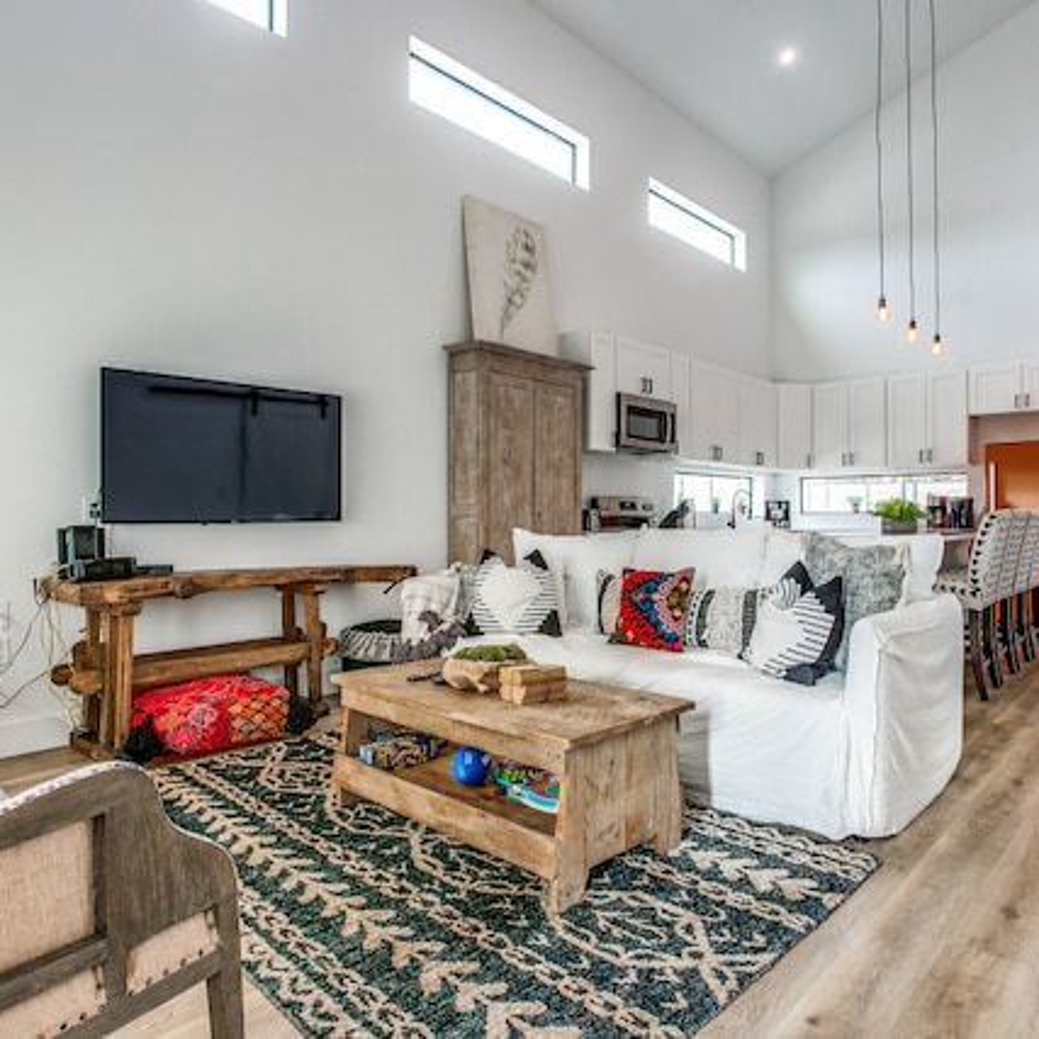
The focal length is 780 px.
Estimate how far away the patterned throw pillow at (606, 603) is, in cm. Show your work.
Edges: (610, 572), (605, 635)
Physical size ≈ 29.3 cm
Size in pixels = √((610 − 605)² + (635 − 572)²) = 63 px
Depth = focal length × physical size / size in pixels = 780 × 29.3 / 63 = 362.8 cm
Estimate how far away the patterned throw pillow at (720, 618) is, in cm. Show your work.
Edges: (686, 622), (756, 622)
Physical size ≈ 28.4 cm
Size in pixels = 756 − 686 = 70 px
Depth = focal length × physical size / size in pixels = 780 × 28.4 / 70 = 316.5 cm
